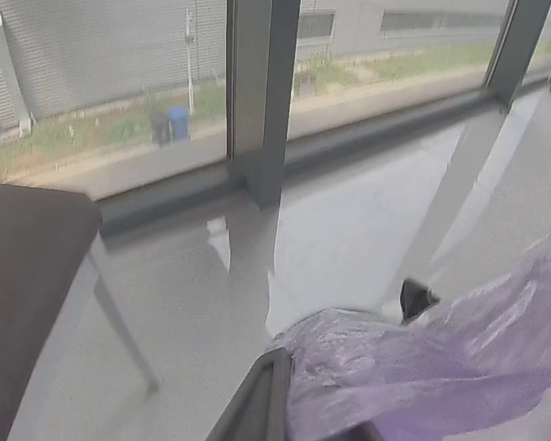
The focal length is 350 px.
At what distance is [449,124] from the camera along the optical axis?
4.399ft

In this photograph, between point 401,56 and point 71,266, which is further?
point 401,56

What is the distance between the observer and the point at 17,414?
0.624 feet

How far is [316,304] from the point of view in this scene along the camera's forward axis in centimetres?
75.6

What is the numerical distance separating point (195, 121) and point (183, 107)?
0.05 m

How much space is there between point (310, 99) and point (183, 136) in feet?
1.29

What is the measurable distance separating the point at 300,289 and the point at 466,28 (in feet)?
4.02

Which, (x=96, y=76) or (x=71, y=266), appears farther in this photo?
(x=96, y=76)

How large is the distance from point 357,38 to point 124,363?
1007mm

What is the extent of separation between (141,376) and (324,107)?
86.8 cm

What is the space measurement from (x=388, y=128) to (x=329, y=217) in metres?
0.46

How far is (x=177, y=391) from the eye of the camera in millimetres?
605

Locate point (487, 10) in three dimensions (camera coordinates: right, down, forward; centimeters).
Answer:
(90.2, -86.5, 116.2)

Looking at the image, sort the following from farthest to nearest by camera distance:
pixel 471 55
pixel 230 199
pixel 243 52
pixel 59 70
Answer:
pixel 471 55 > pixel 230 199 > pixel 243 52 > pixel 59 70

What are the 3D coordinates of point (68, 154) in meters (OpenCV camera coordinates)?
(-0.462, -0.136, 0.707)

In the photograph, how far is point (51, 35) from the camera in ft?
1.74

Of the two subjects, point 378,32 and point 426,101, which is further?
point 426,101

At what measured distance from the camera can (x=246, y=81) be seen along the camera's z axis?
0.74 metres

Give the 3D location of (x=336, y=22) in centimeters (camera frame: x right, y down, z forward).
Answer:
(16.6, -53.5, 84.9)

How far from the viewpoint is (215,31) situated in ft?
2.30

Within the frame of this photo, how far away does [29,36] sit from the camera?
1.666 feet

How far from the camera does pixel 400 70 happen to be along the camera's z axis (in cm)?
111.9

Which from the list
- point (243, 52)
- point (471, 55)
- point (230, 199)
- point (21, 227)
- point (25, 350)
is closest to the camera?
point (25, 350)
